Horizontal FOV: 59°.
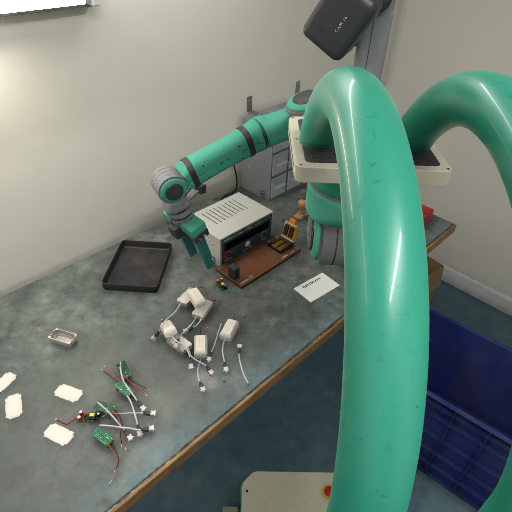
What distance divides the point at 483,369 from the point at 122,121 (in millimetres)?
1612

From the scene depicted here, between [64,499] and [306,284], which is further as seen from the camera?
[306,284]

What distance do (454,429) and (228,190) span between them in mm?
1208

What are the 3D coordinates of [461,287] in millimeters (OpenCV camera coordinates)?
(1157, 177, 2545)

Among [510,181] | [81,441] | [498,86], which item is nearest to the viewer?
[510,181]

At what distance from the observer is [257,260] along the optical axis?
4.854ft

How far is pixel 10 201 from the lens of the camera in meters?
1.24

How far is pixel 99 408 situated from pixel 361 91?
92.6 centimetres

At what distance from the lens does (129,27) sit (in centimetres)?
125.1

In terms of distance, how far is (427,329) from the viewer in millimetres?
314

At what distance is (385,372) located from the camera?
30.4 centimetres

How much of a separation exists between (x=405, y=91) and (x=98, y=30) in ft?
5.37

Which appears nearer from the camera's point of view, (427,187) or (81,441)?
(81,441)

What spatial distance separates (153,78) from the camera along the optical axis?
1378 millimetres

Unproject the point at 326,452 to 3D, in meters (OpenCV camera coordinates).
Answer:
(0.278, 0.773, 1.779)

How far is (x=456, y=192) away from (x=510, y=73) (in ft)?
2.00

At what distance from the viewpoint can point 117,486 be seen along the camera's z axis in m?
0.92

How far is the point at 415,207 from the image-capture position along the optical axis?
32.6 cm

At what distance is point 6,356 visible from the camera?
3.810 feet

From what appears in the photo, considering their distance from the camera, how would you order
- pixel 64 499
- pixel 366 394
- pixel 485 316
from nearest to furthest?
1. pixel 366 394
2. pixel 64 499
3. pixel 485 316

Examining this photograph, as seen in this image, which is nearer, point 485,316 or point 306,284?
point 306,284

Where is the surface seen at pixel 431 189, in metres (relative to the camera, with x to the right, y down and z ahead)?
(0.945, -0.358, 2.435)

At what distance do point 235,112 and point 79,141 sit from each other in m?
0.61
